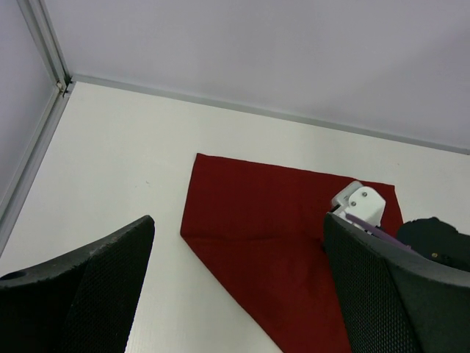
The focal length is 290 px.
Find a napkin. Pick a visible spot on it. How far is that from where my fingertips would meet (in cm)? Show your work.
Where the fingertips would meet: pixel (235, 214), depth ≈ 14.9 cm
Napkin: pixel (250, 191), depth ≈ 60.9 cm
Ahead = object depth − fingertip depth = 60.9 − 14.9 = 46.0 cm
Right of the fingertips ≈ 2.5 cm
Down from the fingertips ≈ 0.9 cm
Total distance = √(ahead² + right² + down²) = √(46.0² + 2.5² + 0.9²) = 46.1 cm
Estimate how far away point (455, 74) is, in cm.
63.4
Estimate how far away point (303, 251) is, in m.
0.572
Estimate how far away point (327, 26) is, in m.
0.544
